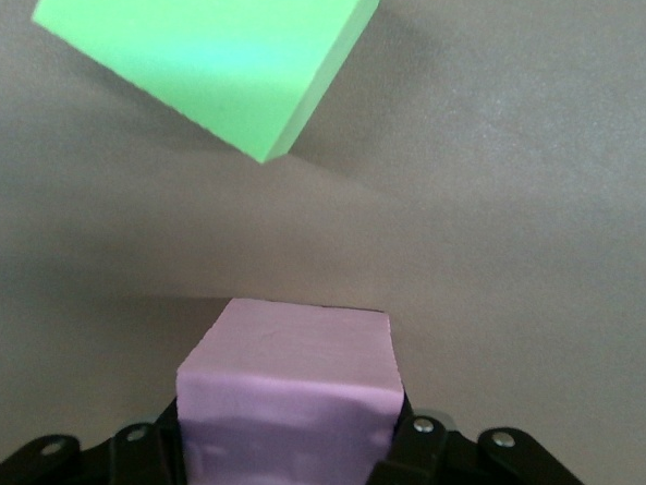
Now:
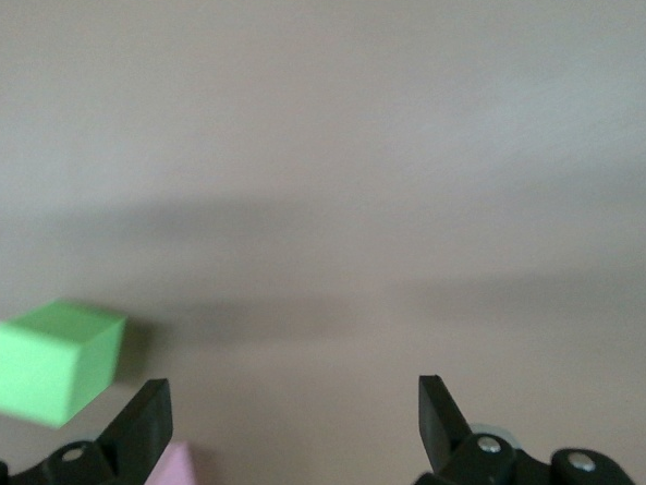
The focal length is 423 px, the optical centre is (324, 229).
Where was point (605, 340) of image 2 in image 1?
out of view
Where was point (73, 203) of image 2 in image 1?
out of view
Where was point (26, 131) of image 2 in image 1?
out of view
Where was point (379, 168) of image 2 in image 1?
out of view
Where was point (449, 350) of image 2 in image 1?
out of view
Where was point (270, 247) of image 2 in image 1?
out of view
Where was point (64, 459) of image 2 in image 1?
on the gripper
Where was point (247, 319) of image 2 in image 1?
[633, 111]
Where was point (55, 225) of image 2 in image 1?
out of view
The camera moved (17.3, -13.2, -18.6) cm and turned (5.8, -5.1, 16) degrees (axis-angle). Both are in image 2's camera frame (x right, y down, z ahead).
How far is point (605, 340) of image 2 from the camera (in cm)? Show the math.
In image 1: out of view, so can't triangulate
Depth ≈ 31.9 cm
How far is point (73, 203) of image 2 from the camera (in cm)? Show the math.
In image 1: out of view, so can't triangulate
Depth ≈ 33.0 cm
